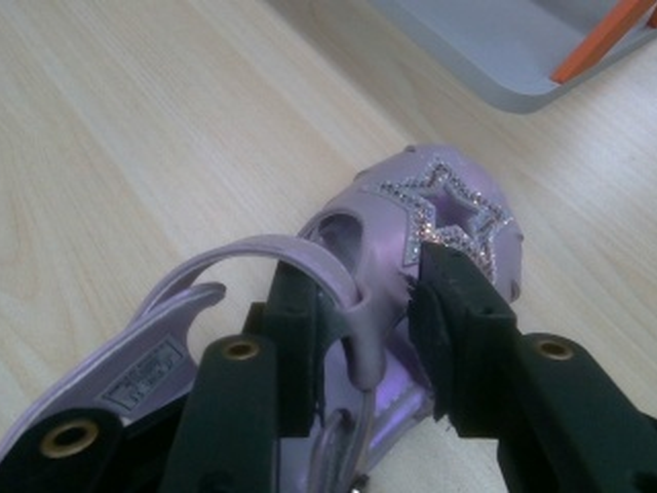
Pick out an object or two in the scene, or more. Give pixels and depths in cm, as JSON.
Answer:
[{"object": "strap", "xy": [315, 259], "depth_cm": 9.1}]

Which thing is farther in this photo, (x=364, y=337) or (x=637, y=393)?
(x=637, y=393)

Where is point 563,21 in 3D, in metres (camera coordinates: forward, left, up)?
(0.267, -0.142, 0.136)

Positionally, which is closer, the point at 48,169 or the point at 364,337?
the point at 364,337

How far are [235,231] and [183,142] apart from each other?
4.8 cm

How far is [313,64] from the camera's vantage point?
222 millimetres

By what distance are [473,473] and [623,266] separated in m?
0.12

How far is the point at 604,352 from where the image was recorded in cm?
16.8

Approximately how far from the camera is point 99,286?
5.92 inches

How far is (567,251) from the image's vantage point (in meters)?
0.19

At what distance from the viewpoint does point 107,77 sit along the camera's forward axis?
197mm

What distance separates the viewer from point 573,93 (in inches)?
9.65

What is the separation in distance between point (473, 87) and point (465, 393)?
0.646ft

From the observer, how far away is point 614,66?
0.868ft

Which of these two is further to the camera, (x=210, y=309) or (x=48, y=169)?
(x=48, y=169)

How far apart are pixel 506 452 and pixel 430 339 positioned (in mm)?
23

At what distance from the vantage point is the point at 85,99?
189 mm

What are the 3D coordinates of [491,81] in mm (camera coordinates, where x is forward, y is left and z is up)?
(223, -82, 83)
